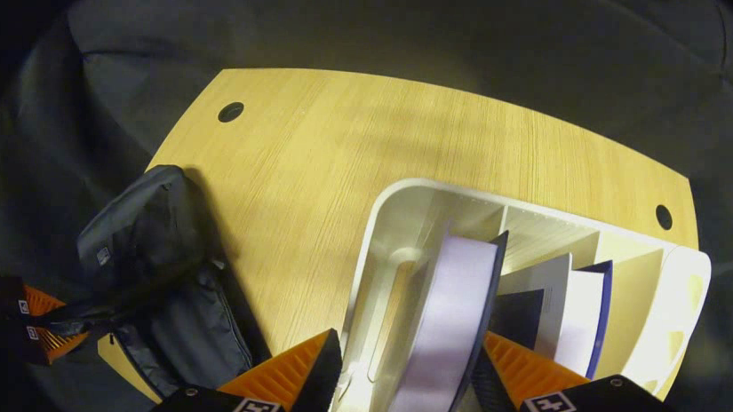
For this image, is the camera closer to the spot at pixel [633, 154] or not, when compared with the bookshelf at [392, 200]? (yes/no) No
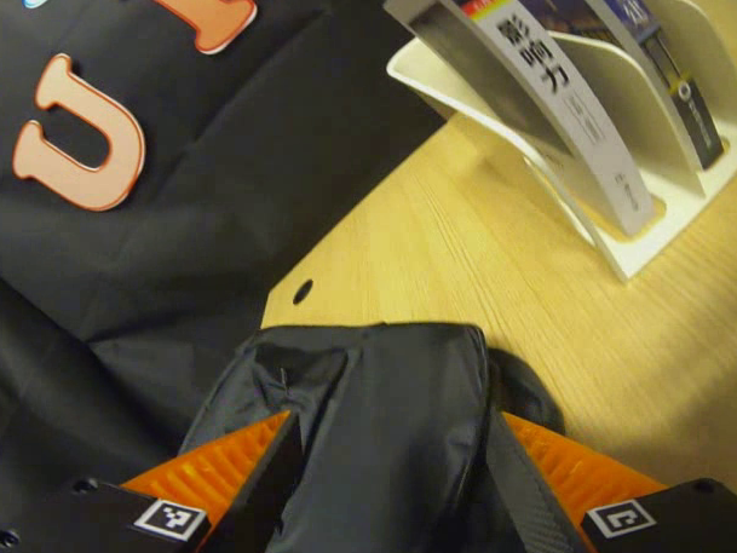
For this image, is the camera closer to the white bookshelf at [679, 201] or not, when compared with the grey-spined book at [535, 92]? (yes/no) No
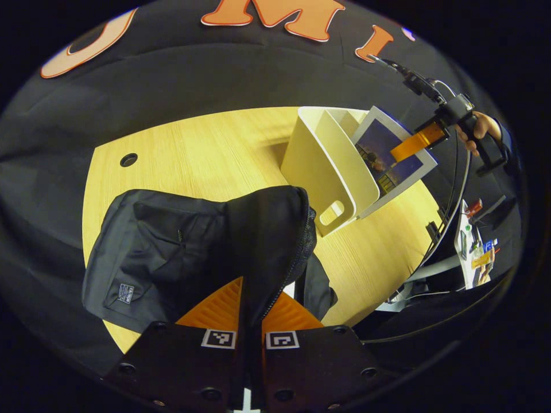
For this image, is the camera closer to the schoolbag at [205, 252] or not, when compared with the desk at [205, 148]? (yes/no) Yes
